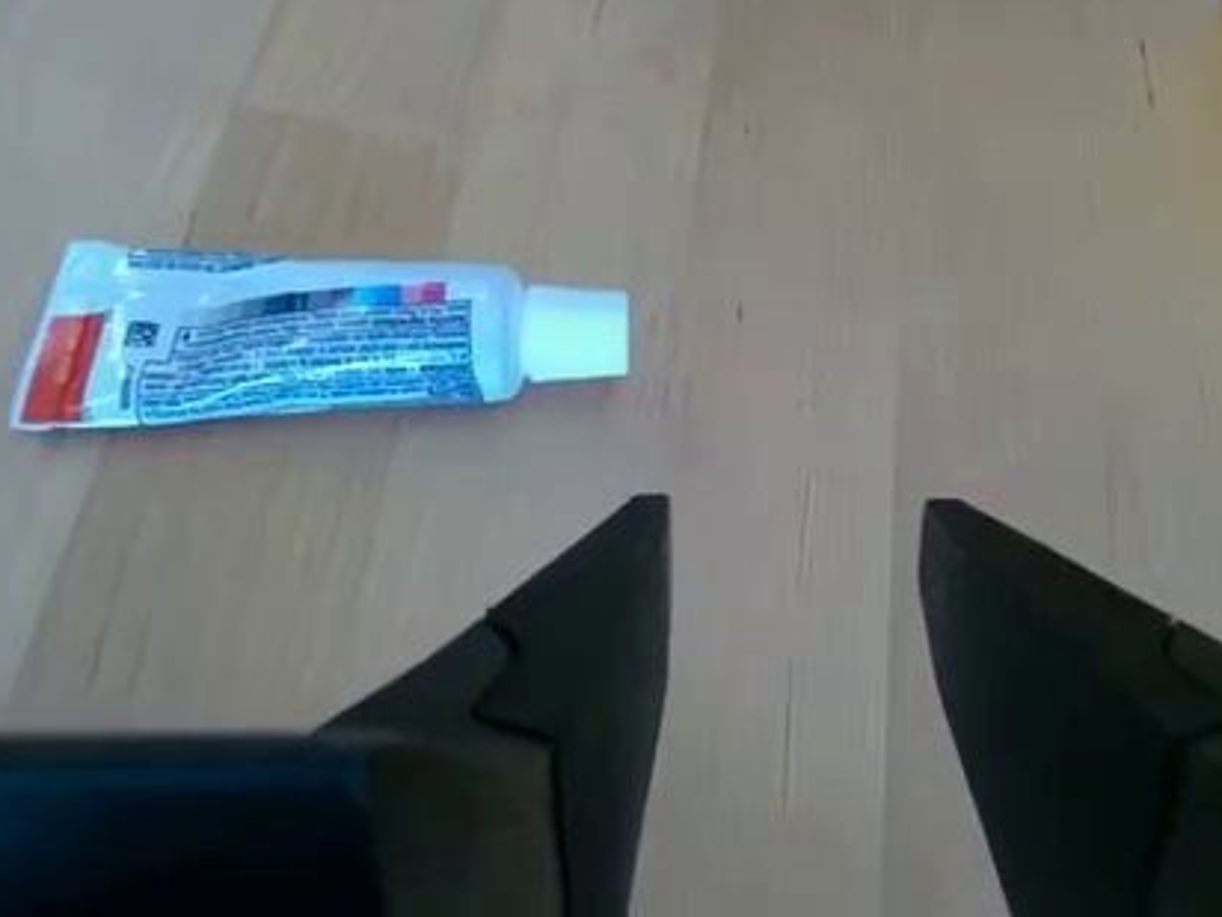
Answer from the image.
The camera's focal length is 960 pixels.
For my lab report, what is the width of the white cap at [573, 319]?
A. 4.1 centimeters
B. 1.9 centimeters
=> B
